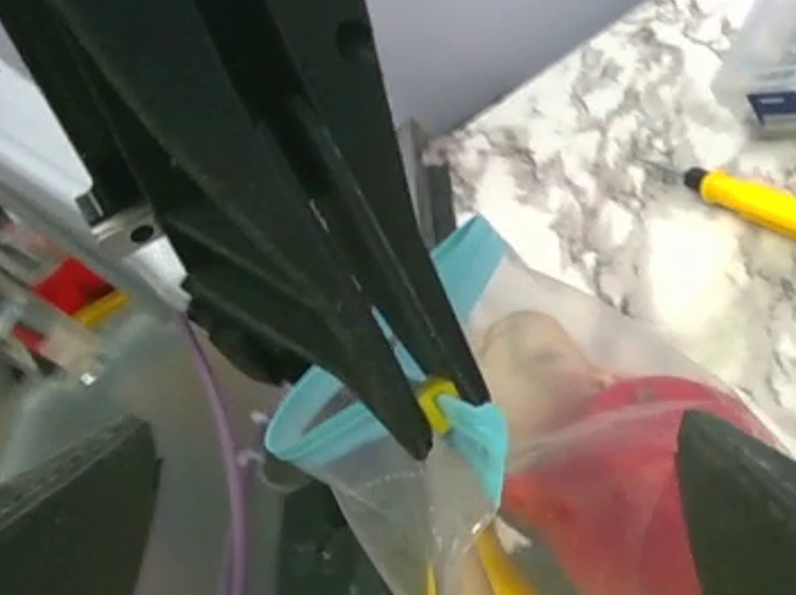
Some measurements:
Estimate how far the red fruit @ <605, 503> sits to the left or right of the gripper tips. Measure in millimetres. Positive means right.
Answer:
+48
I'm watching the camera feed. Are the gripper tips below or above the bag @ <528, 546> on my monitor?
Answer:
Above
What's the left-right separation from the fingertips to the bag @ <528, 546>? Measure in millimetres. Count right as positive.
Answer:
+29
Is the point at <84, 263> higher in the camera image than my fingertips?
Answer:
Yep
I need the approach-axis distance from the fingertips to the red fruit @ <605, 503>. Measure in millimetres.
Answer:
34
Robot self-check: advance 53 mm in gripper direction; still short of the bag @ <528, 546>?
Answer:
Nope
